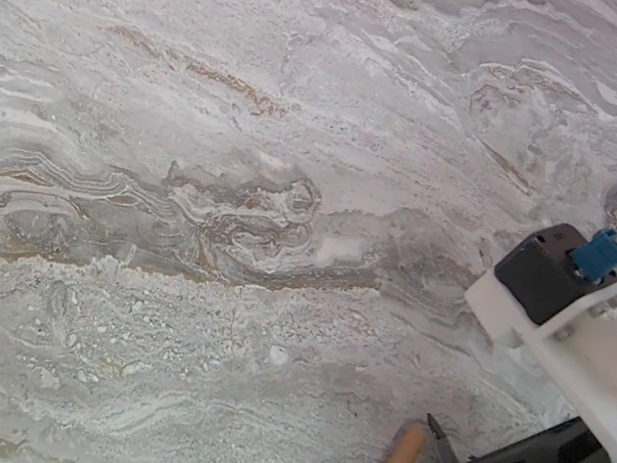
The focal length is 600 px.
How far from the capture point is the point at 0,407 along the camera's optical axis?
0.768 ft

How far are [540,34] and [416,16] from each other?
0.493ft

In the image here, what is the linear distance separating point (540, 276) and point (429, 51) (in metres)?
0.270

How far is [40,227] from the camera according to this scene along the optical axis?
275mm

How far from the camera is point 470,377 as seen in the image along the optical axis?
401mm

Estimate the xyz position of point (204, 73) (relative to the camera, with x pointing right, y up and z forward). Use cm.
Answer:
(-6.7, 9.3, 37.7)

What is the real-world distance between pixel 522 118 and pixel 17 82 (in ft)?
1.325

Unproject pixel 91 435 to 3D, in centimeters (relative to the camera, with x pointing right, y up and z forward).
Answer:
(-9.7, -8.7, 25.3)

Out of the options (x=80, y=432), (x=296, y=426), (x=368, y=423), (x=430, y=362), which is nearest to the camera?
(x=80, y=432)

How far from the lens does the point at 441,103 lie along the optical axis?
49.8cm

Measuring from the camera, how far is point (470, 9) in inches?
22.62

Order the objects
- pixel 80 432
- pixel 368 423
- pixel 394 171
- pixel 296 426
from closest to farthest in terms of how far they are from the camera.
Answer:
1. pixel 80 432
2. pixel 296 426
3. pixel 368 423
4. pixel 394 171

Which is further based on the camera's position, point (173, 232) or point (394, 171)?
point (394, 171)

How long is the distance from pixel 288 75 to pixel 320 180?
0.074 meters

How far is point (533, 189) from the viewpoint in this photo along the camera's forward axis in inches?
20.33

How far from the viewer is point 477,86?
532mm

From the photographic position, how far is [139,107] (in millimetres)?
338

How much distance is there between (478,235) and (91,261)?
0.917 ft

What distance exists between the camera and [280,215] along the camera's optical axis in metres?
0.366

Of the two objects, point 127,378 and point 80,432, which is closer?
point 80,432

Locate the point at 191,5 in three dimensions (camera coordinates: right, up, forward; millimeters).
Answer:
(-78, 139, 393)

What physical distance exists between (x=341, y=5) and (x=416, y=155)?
0.401 feet
